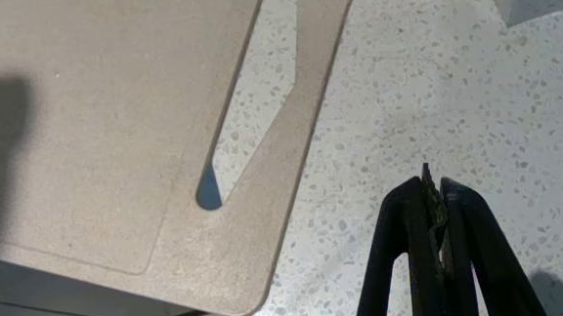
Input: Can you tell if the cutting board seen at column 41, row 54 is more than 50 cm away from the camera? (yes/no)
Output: No
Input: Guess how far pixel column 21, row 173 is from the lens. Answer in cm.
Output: 31.8 cm.
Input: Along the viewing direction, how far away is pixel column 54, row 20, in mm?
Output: About 341 mm from the camera.
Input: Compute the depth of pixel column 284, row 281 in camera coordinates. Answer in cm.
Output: Estimated at 29.8 cm.
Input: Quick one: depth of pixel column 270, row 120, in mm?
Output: Around 318 mm.
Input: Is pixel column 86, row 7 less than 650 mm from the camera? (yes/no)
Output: Yes
